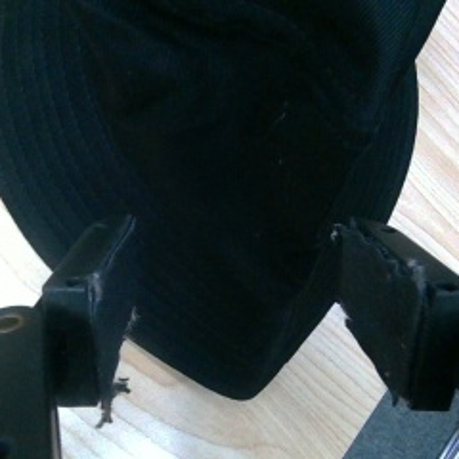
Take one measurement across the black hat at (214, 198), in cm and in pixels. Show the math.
True size ≈ 21.2 cm
Edges: (2, 198), (394, 198)
Apparent size = 394 - 2 = 392 px
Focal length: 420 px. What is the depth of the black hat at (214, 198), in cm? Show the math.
Distance = focal length * true size / apparent size = 420 * 21.2 / 392 = 22.7 cm
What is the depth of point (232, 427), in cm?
21.4
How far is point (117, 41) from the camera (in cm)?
20.3
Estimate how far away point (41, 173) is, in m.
0.199
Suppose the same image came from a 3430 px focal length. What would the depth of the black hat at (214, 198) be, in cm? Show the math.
Distance = focal length * true size / apparent size = 3430 * 21.2 / 392 = 185.5 cm
